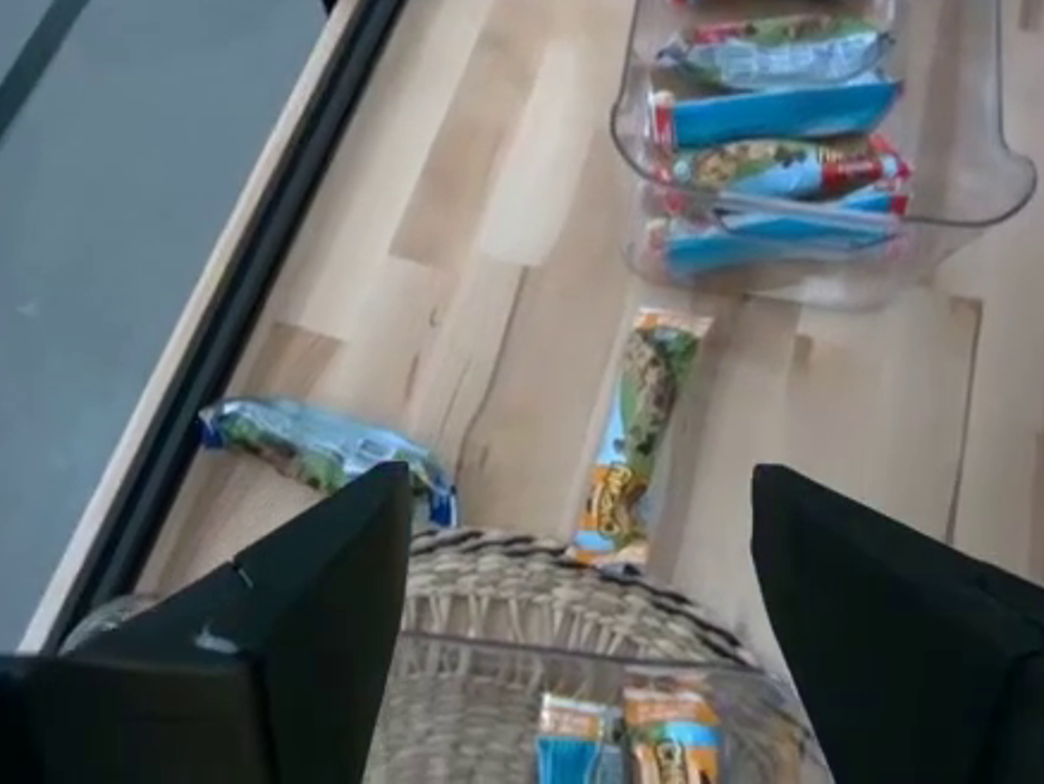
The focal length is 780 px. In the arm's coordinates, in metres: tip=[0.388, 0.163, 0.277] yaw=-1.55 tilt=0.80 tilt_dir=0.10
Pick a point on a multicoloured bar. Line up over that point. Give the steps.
Multicoloured bar: at (641, 441)
Going straight down, the gripper lands at: (583, 660)
Gap right in the image ~ 0.030 m
Gap up in the image ~ 0.091 m
Image right, in the arm's axes = (cos(yaw), sin(yaw)) = (cos(-1.55), sin(-1.55)) = (0.021, -1.000)
Image up, in the arm's axes = (-sin(yaw), cos(yaw)) = (1.000, 0.021)
Move = gap right * image right + gap up * image up = 0.030 * (0.021, -1.000) + 0.091 * (1.000, 0.021) = (0.092, -0.028) m
Goal = tip + move = (0.388, 0.163) + (0.092, -0.028) = (0.480, 0.135) m
Distance to move = sqrt(0.092**2 + (-0.028)**2) = 0.096 m
Lined up before the move (within 0.02 m)? 0.096 >= 0.02, so no
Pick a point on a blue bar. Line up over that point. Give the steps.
Blue bar: at (326, 441)
Going straight down, the gripper lands at: (583, 660)
Gap right in the image ~ -0.118 m
Gap up in the image ~ 0.096 m
Image right, in the arm's axes = (cos(yaw), sin(yaw)) = (cos(-1.55), sin(-1.55)) = (0.021, -1.000)
Image up, in the arm's axes = (-sin(yaw), cos(yaw)) = (1.000, 0.021)
Move = gap right * image right + gap up * image up = -0.118 * (0.021, -1.000) + 0.096 * (1.000, 0.021) = (0.094, 0.120) m
Goal = tip + move = (0.388, 0.163) + (0.094, 0.120) = (0.482, 0.283) m
Distance to move = sqrt(0.094**2 + 0.120**2) = 0.152 m
Lined up before the move (within 0.02 m)? 0.152 >= 0.02, so no
